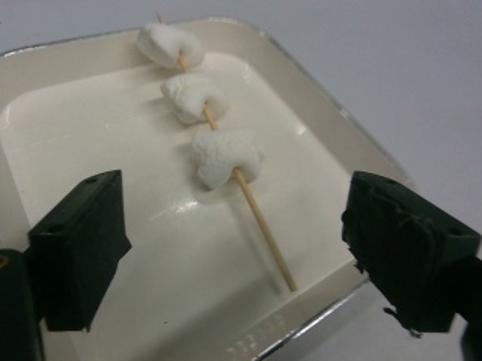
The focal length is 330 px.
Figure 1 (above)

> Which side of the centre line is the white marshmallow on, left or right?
left
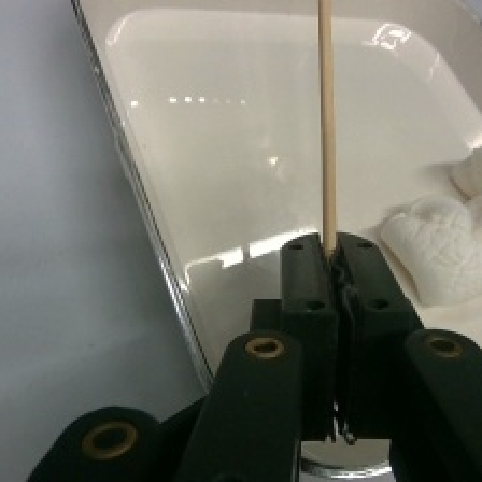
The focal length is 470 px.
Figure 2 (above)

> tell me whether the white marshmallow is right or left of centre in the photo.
right
